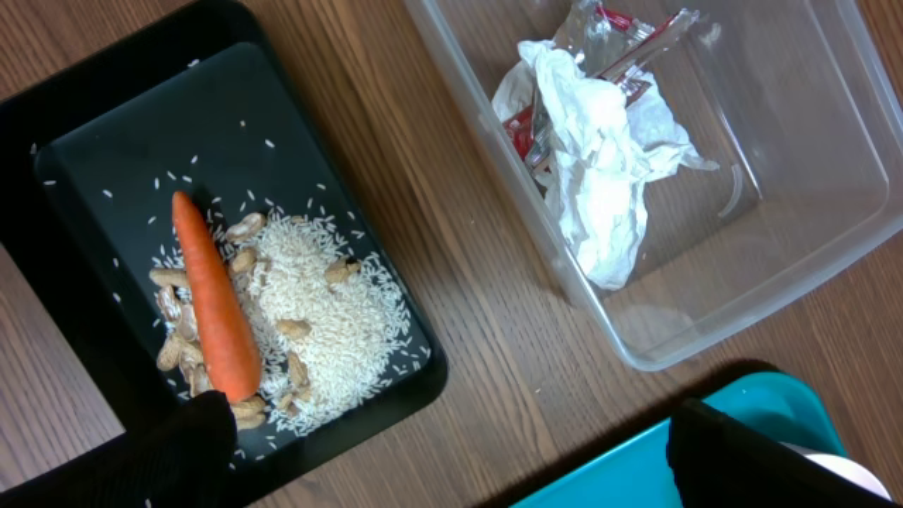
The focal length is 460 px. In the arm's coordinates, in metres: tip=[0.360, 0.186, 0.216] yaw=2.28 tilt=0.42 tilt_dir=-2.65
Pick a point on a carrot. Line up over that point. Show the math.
Carrot: pixel (223, 329)
Going straight down, the gripper lands at: (421, 290)
Offset right in the image ≈ -0.122 m
Offset up in the image ≈ -0.021 m
Image right, in the arm's axes = (cos(yaw), sin(yaw)) = (cos(2.28), sin(2.28)) = (-0.651, 0.759)
Image up, in the arm's axes = (-sin(yaw), cos(yaw)) = (-0.759, -0.651)
Move = offset right × image right + offset up × image up = -0.122 × (-0.651, 0.759) + (-0.021) × (-0.759, -0.651) = (0.095, -0.079) m
New position = tip + move = (0.360, 0.186) + (0.095, -0.079) = (0.455, 0.107) m
Distance to move = √(0.095² + (-0.079)²) = 0.124 m
Lined up already (within 0.02 m)? 0.124 ≥ 0.02, so no
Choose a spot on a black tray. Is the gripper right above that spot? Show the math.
Black tray: pixel (110, 126)
Going straight down, the gripper lands at: (421, 290)
Offset right in the image ≈ -0.200 m
Offset up in the image ≈ 0.105 m
Image right, in the arm's axes = (cos(yaw), sin(yaw)) = (cos(2.28), sin(2.28)) = (-0.651, 0.759)
Image up, in the arm's axes = (-sin(yaw), cos(yaw)) = (-0.759, -0.651)
Move = offset right × image right + offset up × image up = -0.200 × (-0.651, 0.759) + 0.105 × (-0.759, -0.651) = (0.051, -0.220) m
New position = tip + move = (0.360, 0.186) + (0.051, -0.220) = (0.411, -0.034) m
Distance to move = √(0.051² + (-0.220)²) = 0.226 m
Lined up (within 0.02 m)? 0.226 ≥ 0.02, so no
